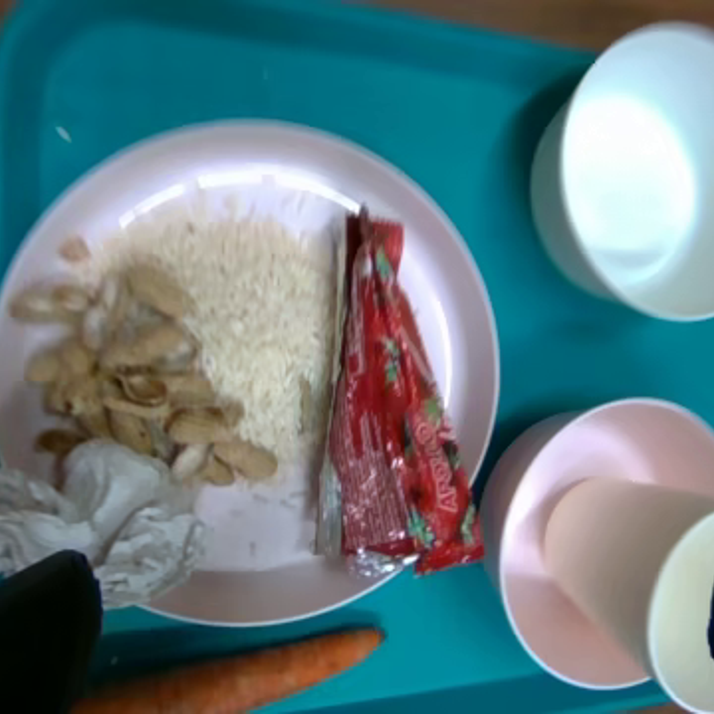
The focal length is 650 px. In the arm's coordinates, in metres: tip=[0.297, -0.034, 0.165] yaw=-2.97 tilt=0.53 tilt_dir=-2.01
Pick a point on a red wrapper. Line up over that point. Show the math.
Red wrapper: pixel (393, 445)
Going straight down, the gripper lands at: (269, 434)
Error right in the picture ≈ 0.041 m
Error up in the picture ≈ -0.001 m
Picture right, in the arm's axes = (cos(yaw), sin(yaw)) = (cos(-2.97), sin(-2.97)) = (-0.985, -0.171)
Picture up, in the arm's axes = (-sin(yaw), cos(yaw)) = (0.171, -0.985)
Move = error right · picture right + error up · picture up = 0.041 · (-0.985, -0.171) + (-0.001) · (0.171, -0.985) = (-0.041, -0.006) m
Target = tip + move = (0.297, -0.034) + (-0.041, -0.006) = (0.256, -0.040) m
Distance to move = √((-0.041)² + (-0.006)²) = 0.041 m
Lined up before the move (within 0.02 m)? 0.041 ≥ 0.02, so no
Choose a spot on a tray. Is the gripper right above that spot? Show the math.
Tray: pixel (116, 70)
Going straight down, the gripper lands at: (269, 434)
Error right in the picture ≈ -0.056 m
Error up in the picture ≈ 0.135 m
Picture right, in the arm's axes = (cos(yaw), sin(yaw)) = (cos(-2.97), sin(-2.97)) = (-0.985, -0.171)
Picture up, in the arm's axes = (-sin(yaw), cos(yaw)) = (0.171, -0.985)
Move = error right · picture right + error up · picture up = -0.056 · (-0.985, -0.171) + 0.135 · (0.171, -0.985) = (0.078, -0.123) m
Target = tip + move = (0.297, -0.034) + (0.078, -0.123) = (0.375, -0.157) m
Distance to move = √(0.078² + (-0.123)²) = 0.146 m
Lined up (within 0.02 m)? 0.146 ≥ 0.02, so no
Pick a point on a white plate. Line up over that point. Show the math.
White plate: pixel (278, 169)
Going straight down, the gripper lands at: (269, 434)
Error right in the picture ≈ 0.003 m
Error up in the picture ≈ 0.102 m
Picture right, in the arm's axes = (cos(yaw), sin(yaw)) = (cos(-2.97), sin(-2.97)) = (-0.985, -0.171)
Picture up, in the arm's axes = (-sin(yaw), cos(yaw)) = (0.171, -0.985)
Move = error right · picture right + error up · picture up = 0.003 · (-0.985, -0.171) + 0.102 · (0.171, -0.985) = (0.014, -0.101) m
Target = tip + move = (0.297, -0.034) + (0.014, -0.101) = (0.311, -0.135) m
Distance to move = √(0.014² + (-0.101)²) = 0.102 m
Lined up before the move (within 0.02 m)? 0.102 ≥ 0.02, so no
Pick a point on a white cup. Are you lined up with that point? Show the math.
White cup: pixel (645, 538)
Going straight down, the gripper lands at: (269, 434)
Error right in the picture ≈ 0.128 m
Error up in the picture ≈ -0.034 m
Picture right, in the arm's axes = (cos(yaw), sin(yaw)) = (cos(-2.97), sin(-2.97)) = (-0.985, -0.171)
Picture up, in the arm's axes = (-sin(yaw), cos(yaw)) = (0.171, -0.985)
Move = error right · picture right + error up · picture up = 0.128 · (-0.985, -0.171) + (-0.034) · (0.171, -0.985) = (-0.132, 0.012) m
Target = tip + move = (0.297, -0.034) + (-0.132, 0.012) = (0.165, -0.022) m
Distance to move = √((-0.132)² + 0.012²) = 0.133 m
Lined up (within 0.02 m)? 0.133 ≥ 0.02, so no
